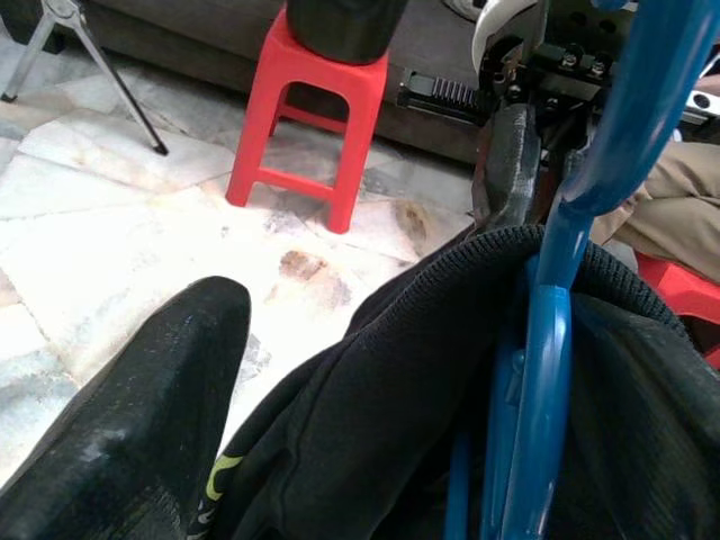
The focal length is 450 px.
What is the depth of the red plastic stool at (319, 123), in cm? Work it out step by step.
Physical size ≈ 29.4 cm
Endpoints: (248, 105), (371, 137)
Apparent size = √((371 - 248)² + (137 - 105)²) = 127 px
Distance = focal length × physical size / apparent size = 450 × 29.4 / 127 = 104.2 cm
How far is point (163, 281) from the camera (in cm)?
98.5
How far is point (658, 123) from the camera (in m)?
0.065
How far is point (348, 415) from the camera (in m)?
0.126
